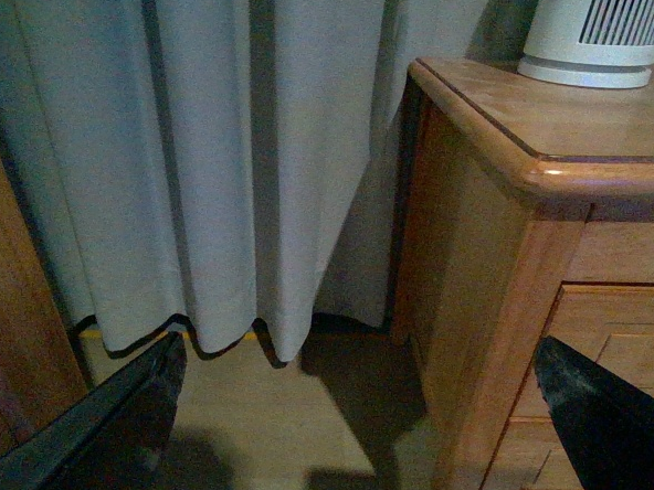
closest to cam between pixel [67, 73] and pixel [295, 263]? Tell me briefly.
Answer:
Pixel [67, 73] is closer.
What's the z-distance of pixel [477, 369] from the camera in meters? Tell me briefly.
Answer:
I'd estimate 0.369 metres.
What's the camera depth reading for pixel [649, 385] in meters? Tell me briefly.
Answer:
The camera is 0.373 metres from pixel [649, 385].
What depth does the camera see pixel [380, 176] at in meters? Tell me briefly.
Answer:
That's 0.677 metres.
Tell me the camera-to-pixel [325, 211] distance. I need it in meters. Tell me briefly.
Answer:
The depth is 0.702 metres.
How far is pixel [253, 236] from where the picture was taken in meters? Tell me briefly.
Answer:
The camera is 0.703 metres from pixel [253, 236].
